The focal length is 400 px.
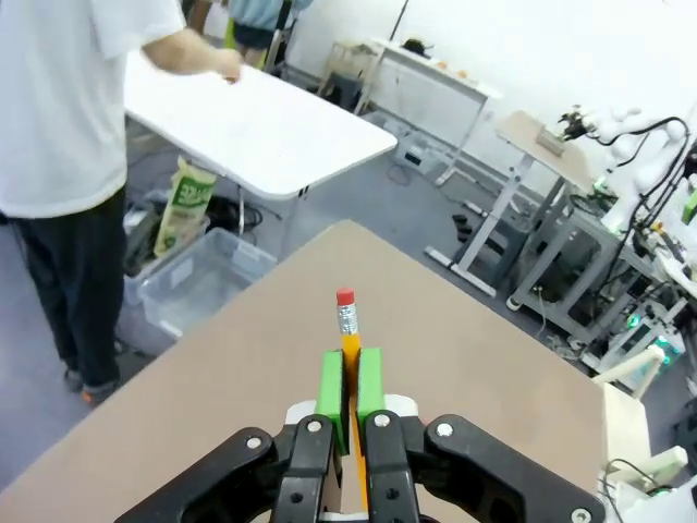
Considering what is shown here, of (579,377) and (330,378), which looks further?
(579,377)

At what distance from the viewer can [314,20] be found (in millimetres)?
3835

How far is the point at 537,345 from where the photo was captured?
0.649 metres

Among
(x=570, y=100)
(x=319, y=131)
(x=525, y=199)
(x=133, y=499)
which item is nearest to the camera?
(x=133, y=499)

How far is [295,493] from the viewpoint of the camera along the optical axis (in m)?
0.081

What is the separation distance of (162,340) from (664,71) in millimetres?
4309

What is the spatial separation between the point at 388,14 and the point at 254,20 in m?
2.002

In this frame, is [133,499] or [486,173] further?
[486,173]

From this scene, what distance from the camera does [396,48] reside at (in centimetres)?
294.1

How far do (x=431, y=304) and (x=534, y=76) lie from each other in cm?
350.8

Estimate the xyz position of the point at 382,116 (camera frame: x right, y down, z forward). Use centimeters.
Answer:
(33.8, -163.3, 402.5)

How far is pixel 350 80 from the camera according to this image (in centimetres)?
373.5

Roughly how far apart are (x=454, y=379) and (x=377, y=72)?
3.725 m

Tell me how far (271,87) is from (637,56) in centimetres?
345.6

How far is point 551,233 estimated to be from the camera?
97.68 inches

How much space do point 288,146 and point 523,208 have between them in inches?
129.39

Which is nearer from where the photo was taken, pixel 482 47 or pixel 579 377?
pixel 579 377

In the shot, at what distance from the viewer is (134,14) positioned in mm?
434

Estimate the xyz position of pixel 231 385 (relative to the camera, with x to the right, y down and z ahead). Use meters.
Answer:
(-0.134, 0.131, 0.416)

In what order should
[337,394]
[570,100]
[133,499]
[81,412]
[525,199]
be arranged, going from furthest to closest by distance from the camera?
1. [525,199]
2. [570,100]
3. [81,412]
4. [133,499]
5. [337,394]

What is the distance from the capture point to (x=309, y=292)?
22.12 inches

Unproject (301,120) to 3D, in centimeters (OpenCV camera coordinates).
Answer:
(-13.7, -40.3, 102.2)

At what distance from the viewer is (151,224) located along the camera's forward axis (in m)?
1.539
